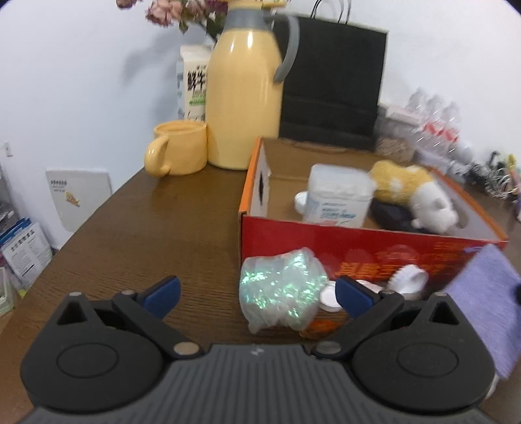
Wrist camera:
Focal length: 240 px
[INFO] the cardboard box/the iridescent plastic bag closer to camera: The iridescent plastic bag
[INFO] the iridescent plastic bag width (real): 58 mm
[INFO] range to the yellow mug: 377 mm
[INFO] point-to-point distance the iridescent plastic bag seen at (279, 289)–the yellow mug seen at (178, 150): 310 mm
